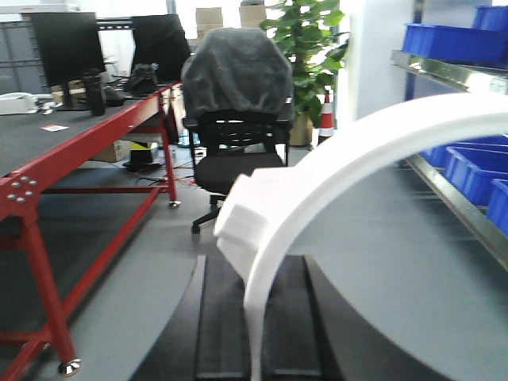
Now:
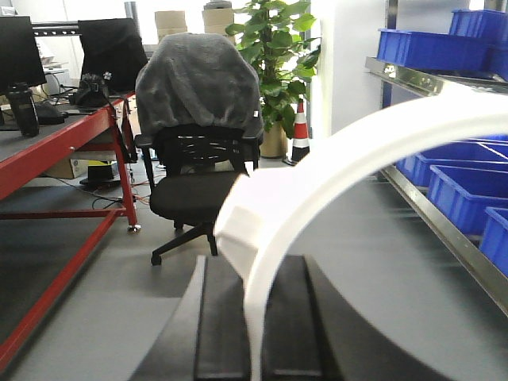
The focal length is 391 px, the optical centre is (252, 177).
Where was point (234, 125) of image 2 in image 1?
[268, 110]
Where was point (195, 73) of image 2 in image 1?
[235, 63]
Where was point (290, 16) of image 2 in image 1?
[320, 12]
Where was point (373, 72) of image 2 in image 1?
[398, 64]
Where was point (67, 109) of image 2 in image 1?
[124, 95]
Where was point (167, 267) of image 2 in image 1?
[204, 236]
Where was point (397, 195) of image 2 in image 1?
[418, 179]
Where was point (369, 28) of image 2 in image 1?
[396, 22]
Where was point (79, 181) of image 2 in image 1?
[122, 164]
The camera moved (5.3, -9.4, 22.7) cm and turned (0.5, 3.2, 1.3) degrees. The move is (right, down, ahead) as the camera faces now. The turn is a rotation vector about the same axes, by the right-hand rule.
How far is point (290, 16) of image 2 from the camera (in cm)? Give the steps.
Match in image 1: (320, 12)
Lens distortion: small
With the camera's turn undone = (320, 12) rotated by (-0.5, -3.2, -1.3) degrees = (294, 16)
Parallax in x = 294 − 290 = 4 px, too small to triangulate
Depth ≈ 289.0 cm
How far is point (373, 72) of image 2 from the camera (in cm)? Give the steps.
Match in image 1: (398, 64)
Lens distortion: small
With the camera's turn undone = (398, 64) rotated by (-0.5, -3.2, -1.3) degrees = (371, 67)
Parallax in y = 67 − 72 = -5 px, too small to triangulate
Depth ≈ 231.0 cm
